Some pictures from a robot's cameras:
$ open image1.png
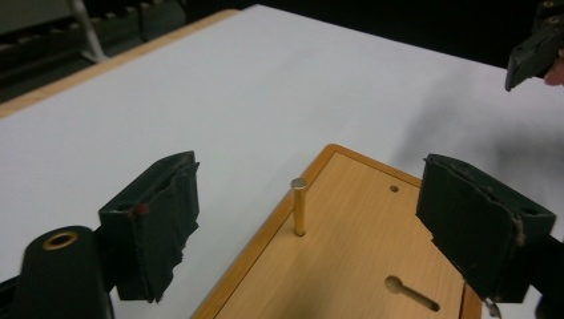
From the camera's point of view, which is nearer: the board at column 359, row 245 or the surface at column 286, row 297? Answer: The surface at column 286, row 297
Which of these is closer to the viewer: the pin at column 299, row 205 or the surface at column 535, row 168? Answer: The pin at column 299, row 205
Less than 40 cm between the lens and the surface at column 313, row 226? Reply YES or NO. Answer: YES
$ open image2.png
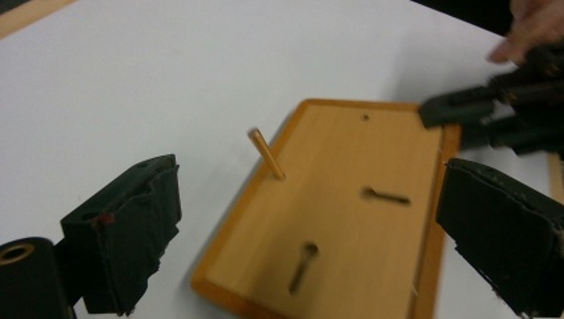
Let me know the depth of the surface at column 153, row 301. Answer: ~16.8 cm
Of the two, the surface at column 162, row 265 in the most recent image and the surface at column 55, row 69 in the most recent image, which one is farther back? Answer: The surface at column 55, row 69 in the most recent image
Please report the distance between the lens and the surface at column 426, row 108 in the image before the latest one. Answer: ~31.1 cm
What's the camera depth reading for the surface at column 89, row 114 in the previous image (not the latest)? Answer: ~27.2 cm
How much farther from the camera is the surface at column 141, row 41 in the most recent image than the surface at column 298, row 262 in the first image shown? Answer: 12.3 cm
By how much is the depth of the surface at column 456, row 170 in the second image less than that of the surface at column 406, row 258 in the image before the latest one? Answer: 8.0 cm
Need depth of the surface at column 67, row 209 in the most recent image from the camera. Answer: ~18.7 cm
